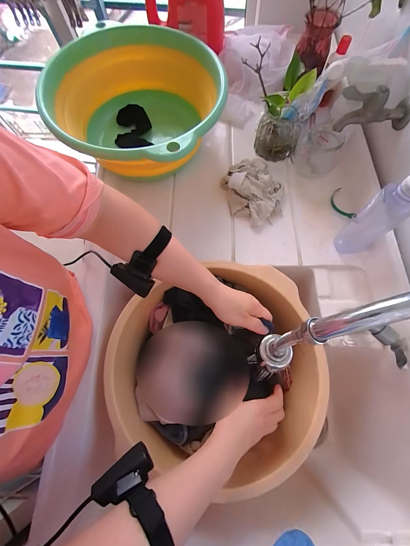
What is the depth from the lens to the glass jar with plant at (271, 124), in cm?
49.9
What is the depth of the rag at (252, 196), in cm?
51.2
